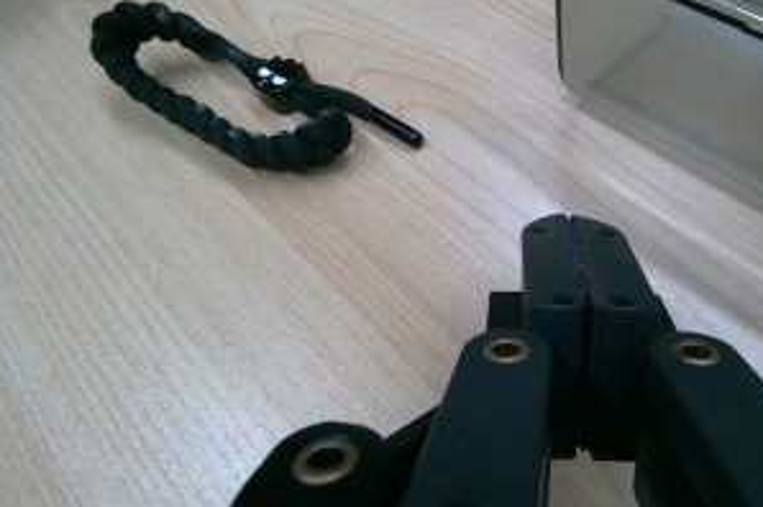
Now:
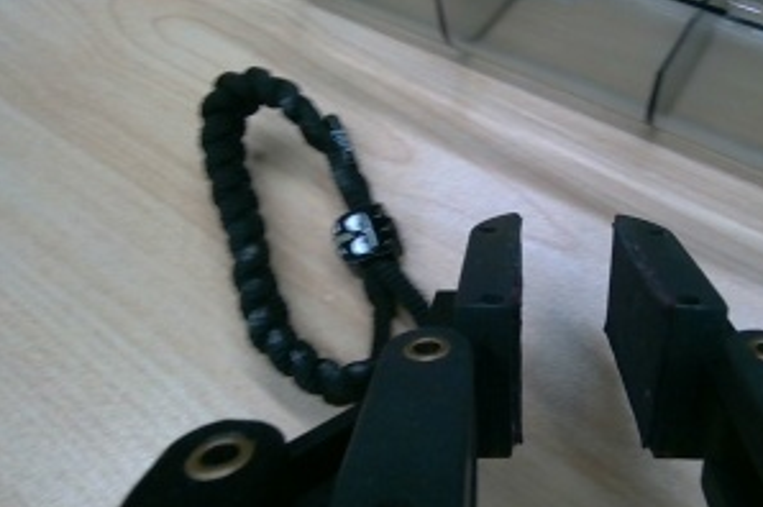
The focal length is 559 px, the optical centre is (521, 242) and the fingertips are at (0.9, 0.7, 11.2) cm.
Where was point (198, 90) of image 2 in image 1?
[449, 209]
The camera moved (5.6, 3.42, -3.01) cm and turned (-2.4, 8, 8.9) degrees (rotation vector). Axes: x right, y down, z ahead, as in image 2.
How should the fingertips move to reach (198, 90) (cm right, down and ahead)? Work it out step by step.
In image 1: (449, 209)
Lens distortion: small
Without the rotation = (449, 209) rotated by (2.4, -8, -8.9) degrees = (361, 202)
Shift in x = 361 - 198 = 163 px
Pixels from centre = 361 - 521 = -160 px
Depth = (focal length * move right - pixels from centre * move ahead) / shift = (559 * 5.6 - (-160) * (-3.01)) / 163 = (3130.4 - 481.6) / 163 = 2648.8 / 163 = 16.3 cm
Right of the camera = (x - centre x) * depth / focal length = (198 - 521) * 16.3 / 559 = -9.4 cm
Down from the camera = (y - centre y) * depth / focal length = (90 - 242) * 16.3 / 559 = -4.4 cm
From the fingertips = (right, down, depth) - fingertips = (-9.4, -4.4, 16.3) - (0.9, 0.7, 11.2) = (-10.3, -5.1, 5.1) cm
Between the fingers? no
